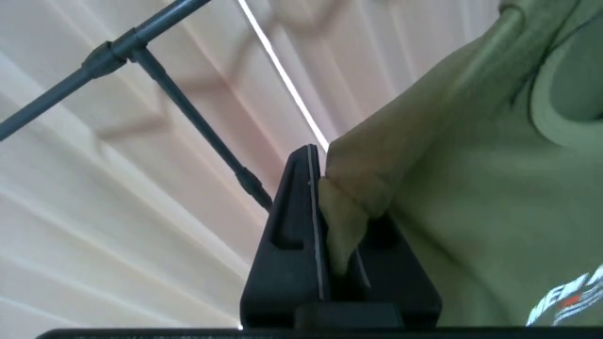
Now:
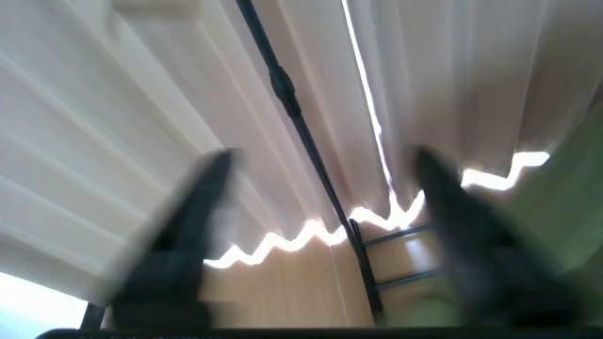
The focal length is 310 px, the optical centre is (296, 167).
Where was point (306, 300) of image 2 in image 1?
out of view
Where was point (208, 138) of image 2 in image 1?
[197, 227]
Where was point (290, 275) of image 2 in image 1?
out of view
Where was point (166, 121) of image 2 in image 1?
[157, 217]
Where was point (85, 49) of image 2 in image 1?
[78, 170]
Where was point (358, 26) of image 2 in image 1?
[313, 114]
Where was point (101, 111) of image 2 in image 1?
[96, 220]
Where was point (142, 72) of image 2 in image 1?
[130, 181]
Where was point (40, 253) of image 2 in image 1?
out of view
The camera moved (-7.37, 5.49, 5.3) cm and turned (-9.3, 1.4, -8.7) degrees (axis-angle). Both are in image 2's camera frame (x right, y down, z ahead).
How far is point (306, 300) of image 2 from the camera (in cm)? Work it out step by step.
In image 1: out of view, so can't triangulate
Depth by eye ≈ 108.2 cm
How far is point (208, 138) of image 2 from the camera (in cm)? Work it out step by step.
In image 1: (197, 227)
Lens distortion: small
With the camera's turn undone = (197, 227) rotated by (9.3, -1.4, 8.7) degrees = (186, 160)
Parallax in x = 186 − 208 = -22 px
Pixels from centre = 186 − 296 = -110 px
Depth = (focal length × move right − pixels from centre × move ahead) / parallax = (310 × (-7.37) − (-110) × 5.3) / (-22) = (-2284.7 − (-583)) / (-22) = -1701.7 / (-22) = 77.4 cm
